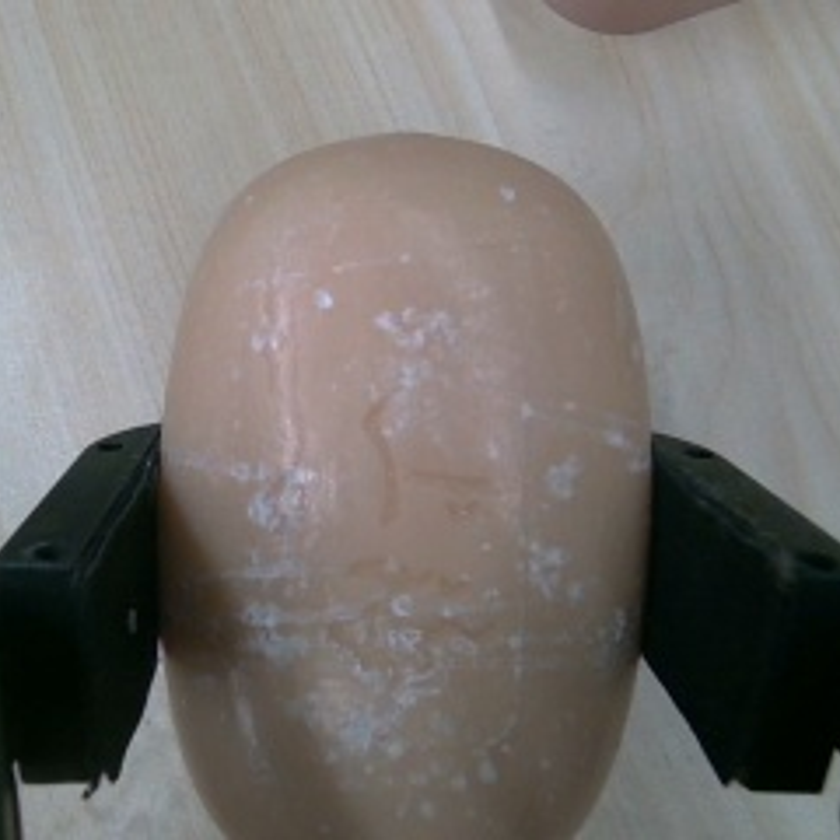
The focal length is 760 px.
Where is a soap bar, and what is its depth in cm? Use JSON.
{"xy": [404, 484], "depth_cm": 6.8}
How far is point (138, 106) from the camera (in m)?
0.161
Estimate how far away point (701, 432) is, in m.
0.149
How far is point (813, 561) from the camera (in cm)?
6.6
